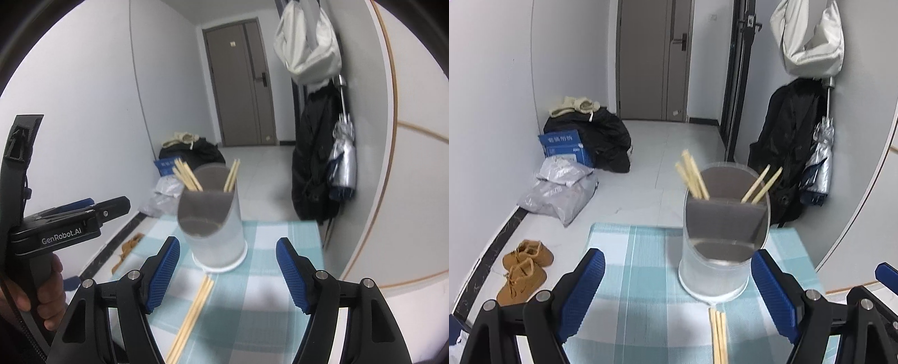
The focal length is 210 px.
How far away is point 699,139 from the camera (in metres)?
2.02

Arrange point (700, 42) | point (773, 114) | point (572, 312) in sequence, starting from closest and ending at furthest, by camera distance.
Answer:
point (572, 312) → point (773, 114) → point (700, 42)

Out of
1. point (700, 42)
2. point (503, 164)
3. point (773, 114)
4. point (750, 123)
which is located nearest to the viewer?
point (773, 114)

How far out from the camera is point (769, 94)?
85.8 cm

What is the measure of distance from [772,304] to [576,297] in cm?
8.5

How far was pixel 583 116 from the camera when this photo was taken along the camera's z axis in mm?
1153

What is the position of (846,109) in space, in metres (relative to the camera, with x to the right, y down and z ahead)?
(0.417, -0.188, 0.366)

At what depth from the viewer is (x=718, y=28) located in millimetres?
1843

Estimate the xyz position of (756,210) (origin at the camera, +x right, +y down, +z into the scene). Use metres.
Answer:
(0.107, 0.035, 0.256)

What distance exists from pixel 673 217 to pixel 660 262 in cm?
72.4

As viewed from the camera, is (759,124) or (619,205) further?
(619,205)

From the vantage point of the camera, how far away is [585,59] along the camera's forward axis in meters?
1.56

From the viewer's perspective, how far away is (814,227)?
0.49 meters

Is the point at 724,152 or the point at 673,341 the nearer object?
the point at 673,341

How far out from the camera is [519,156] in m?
0.93

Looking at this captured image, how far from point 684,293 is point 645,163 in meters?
1.31

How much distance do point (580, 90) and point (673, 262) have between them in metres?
1.74

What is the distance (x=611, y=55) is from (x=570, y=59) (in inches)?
35.51

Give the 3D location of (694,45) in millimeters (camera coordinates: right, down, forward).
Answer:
(217, -1522, 1990)

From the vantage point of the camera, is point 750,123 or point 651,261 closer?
point 651,261

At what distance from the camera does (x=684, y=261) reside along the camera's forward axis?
0.27 m

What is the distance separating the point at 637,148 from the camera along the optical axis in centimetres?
178.7

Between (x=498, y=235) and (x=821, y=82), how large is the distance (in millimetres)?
1391
